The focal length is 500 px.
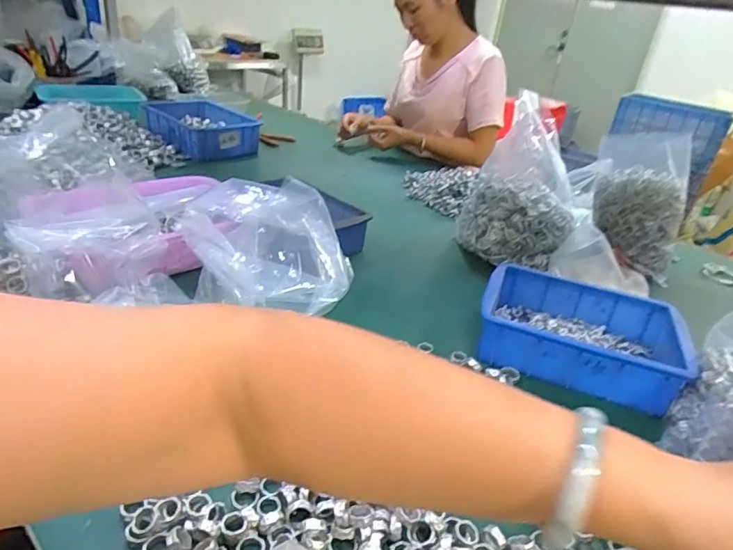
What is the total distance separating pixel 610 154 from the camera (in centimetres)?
104.8

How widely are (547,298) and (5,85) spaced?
4.418 ft

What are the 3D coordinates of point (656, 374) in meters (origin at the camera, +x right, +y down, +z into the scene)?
(0.324, 0.111, 0.552)

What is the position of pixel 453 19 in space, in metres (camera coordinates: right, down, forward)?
(0.230, -0.678, 1.319)

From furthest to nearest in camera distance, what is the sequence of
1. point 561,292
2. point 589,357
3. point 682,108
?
point 682,108, point 561,292, point 589,357

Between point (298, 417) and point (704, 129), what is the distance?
2.73 metres

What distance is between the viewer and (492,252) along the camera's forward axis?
0.86 metres

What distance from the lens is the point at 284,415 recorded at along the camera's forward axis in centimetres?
22.0

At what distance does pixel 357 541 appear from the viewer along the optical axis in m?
0.39

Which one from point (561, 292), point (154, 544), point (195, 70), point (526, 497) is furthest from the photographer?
point (195, 70)

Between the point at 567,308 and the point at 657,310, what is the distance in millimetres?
115

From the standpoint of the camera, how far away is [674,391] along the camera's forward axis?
0.55 metres

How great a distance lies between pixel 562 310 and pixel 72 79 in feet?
4.54

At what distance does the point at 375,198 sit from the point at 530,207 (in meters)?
0.44

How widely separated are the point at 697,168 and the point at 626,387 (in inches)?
91.11

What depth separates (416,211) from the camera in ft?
3.58

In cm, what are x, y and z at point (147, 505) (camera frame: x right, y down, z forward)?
(-17.1, 18.0, 38.7)

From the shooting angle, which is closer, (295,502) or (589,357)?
(295,502)

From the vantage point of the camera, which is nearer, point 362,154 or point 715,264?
point 715,264

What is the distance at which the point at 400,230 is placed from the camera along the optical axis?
103.3 centimetres

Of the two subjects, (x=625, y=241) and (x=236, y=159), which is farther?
(x=236, y=159)

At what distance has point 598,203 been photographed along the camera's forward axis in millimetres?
924

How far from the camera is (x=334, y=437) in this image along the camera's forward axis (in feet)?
0.74
